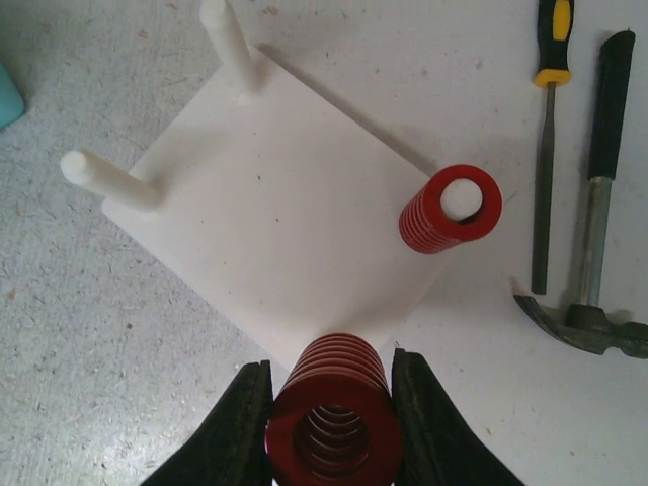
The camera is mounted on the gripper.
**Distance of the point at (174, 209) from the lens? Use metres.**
~0.202 m

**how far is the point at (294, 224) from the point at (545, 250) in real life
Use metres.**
~0.133 m

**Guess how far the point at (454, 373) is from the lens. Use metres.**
~0.203 m

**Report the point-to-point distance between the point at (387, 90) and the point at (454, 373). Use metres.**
~0.158 m

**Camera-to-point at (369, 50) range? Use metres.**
~0.226 m

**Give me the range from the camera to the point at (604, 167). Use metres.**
~0.203 m

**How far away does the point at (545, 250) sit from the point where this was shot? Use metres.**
~0.207 m

